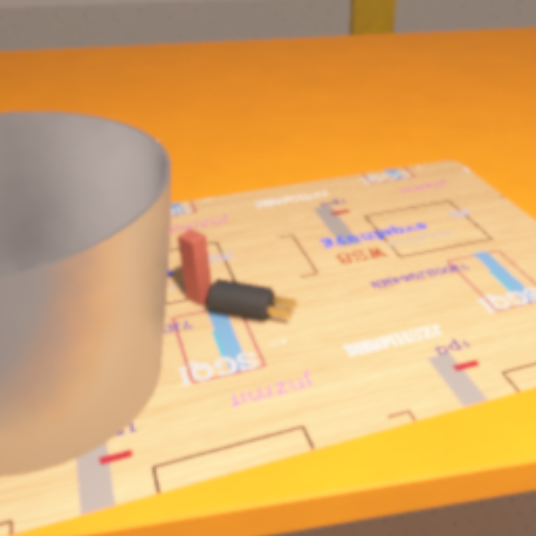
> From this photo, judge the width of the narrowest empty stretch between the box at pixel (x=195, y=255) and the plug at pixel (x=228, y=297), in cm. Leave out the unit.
0.5
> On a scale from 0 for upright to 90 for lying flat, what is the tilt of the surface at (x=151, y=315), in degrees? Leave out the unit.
12
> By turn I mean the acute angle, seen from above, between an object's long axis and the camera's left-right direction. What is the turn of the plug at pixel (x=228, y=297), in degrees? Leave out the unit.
20
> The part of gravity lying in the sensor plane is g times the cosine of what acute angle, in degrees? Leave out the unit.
33
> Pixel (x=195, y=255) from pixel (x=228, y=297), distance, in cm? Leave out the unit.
3.6
